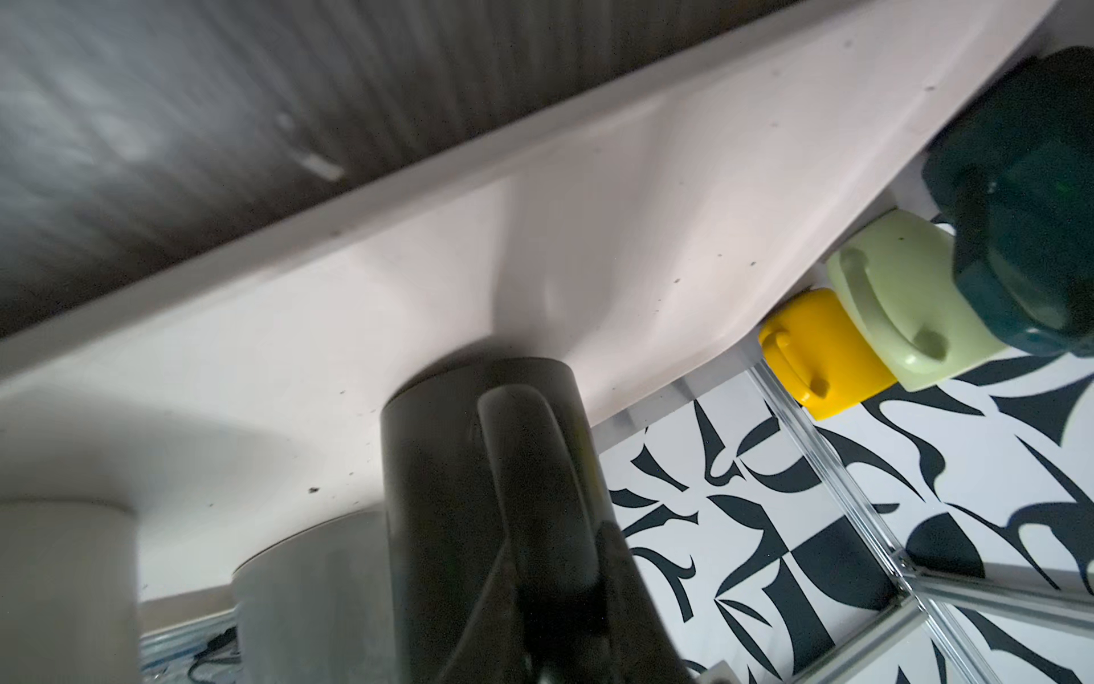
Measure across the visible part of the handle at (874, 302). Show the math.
Real size ≈ 9.1 cm
Endpoints: (839, 259), (929, 370)
Size in the image = √((929 − 839)² + (370 − 259)²) = 143 px
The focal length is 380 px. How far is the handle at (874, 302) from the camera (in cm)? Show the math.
Depth = focal length × real size ÷ size in the image = 380 × 9.1 ÷ 143 = 24.2 cm
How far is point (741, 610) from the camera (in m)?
0.667
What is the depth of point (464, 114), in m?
0.066
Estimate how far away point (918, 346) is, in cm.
24.2
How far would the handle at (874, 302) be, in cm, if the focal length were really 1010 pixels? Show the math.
Depth = focal length × real size ÷ size in the image = 1010 × 9.1 ÷ 143 = 64.3 cm
